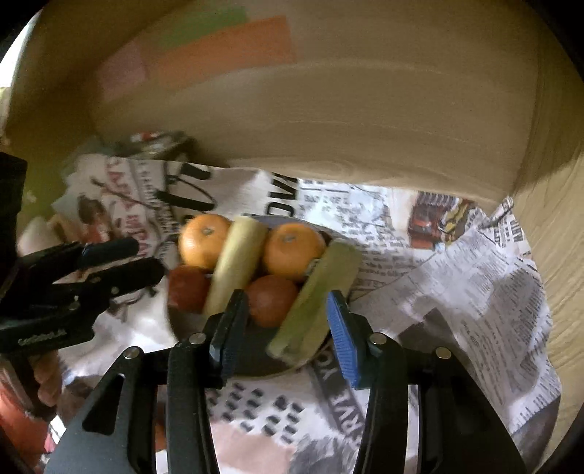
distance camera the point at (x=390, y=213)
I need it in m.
Depth: 0.283 m.
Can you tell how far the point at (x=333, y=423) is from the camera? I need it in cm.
It's roughly 13.2 cm from the lens.
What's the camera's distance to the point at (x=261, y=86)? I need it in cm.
22.7 cm.
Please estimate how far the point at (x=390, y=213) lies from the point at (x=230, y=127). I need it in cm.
Roughly 25.3 cm in a straight line.
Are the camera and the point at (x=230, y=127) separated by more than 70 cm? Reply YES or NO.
NO
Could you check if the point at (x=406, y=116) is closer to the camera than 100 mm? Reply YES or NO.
NO
